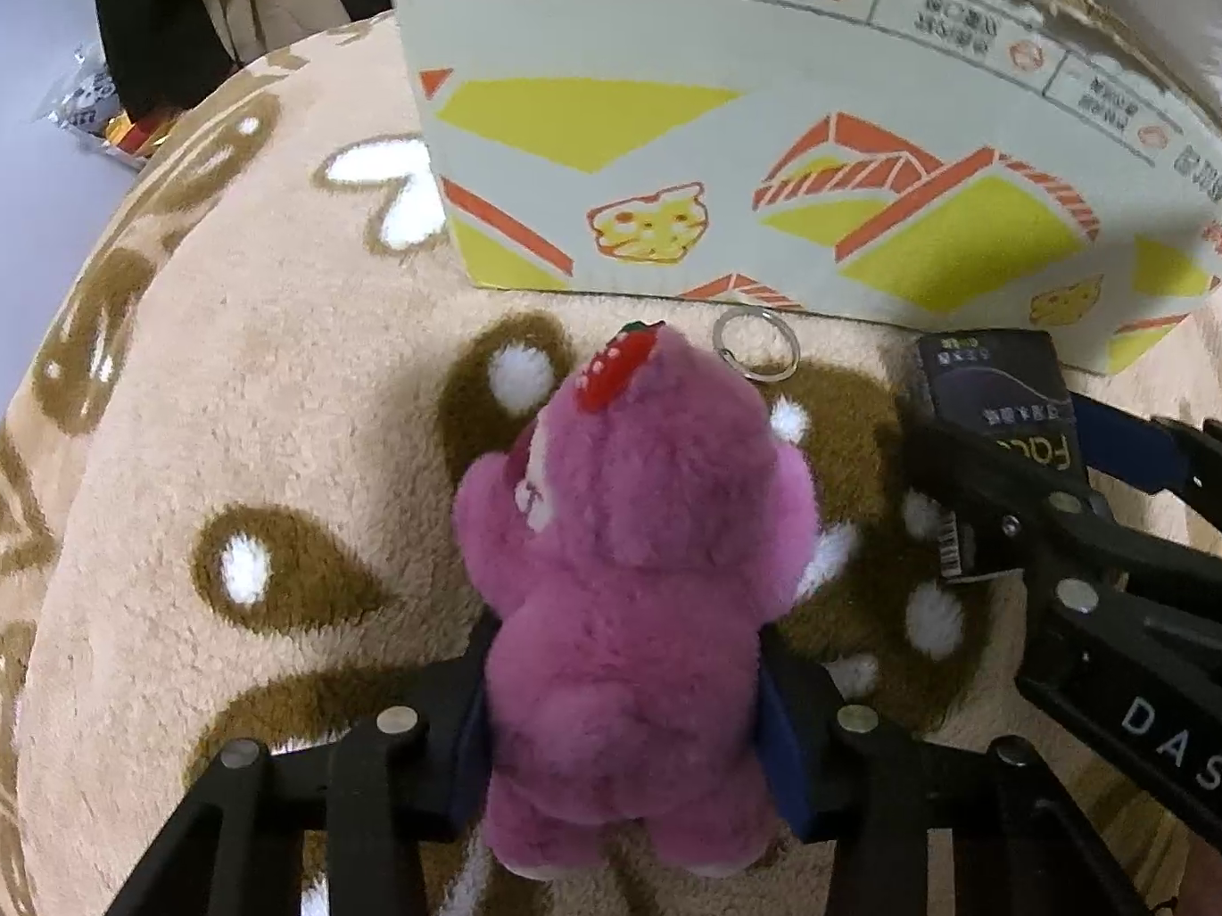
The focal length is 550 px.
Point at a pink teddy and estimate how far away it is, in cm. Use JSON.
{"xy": [635, 606], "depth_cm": 8.9}
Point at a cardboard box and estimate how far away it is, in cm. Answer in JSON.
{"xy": [724, 115], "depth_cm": 8.7}
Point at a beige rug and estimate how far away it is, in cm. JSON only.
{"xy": [189, 427], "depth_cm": 13.2}
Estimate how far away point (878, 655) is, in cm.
12.0
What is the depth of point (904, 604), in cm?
12.4
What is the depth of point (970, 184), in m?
0.091
